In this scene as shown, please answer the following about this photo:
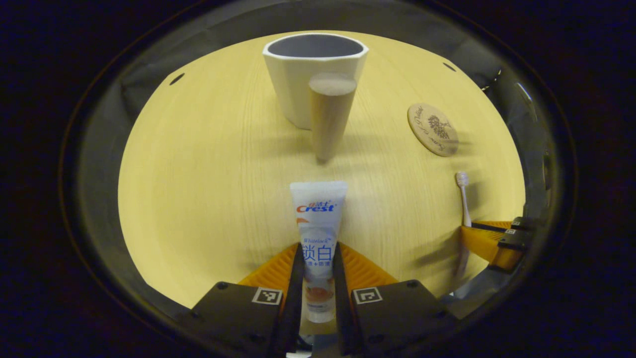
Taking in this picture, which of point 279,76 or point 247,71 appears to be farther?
point 247,71

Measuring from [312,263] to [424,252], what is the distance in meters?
0.137

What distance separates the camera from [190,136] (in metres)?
0.170

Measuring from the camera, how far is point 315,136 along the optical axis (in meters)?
0.119

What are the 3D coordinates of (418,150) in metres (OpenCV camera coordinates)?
(0.124, -0.043, 0.164)

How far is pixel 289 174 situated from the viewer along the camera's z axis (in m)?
0.159

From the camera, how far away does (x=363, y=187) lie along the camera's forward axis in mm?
156

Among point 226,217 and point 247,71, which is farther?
point 247,71

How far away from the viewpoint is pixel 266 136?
0.549 feet

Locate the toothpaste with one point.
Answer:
[318,219]

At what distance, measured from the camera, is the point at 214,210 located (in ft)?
0.495

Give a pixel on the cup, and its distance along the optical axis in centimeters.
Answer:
(308,74), 8.6 centimeters

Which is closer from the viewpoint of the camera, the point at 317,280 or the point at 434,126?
the point at 317,280

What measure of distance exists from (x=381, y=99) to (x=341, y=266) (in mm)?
228

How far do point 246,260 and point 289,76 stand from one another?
0.200m

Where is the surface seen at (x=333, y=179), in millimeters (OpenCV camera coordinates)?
(15, -2, 158)

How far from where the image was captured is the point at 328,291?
0.362ft

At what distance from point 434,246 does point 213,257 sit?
0.273 m

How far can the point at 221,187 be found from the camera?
15.6cm
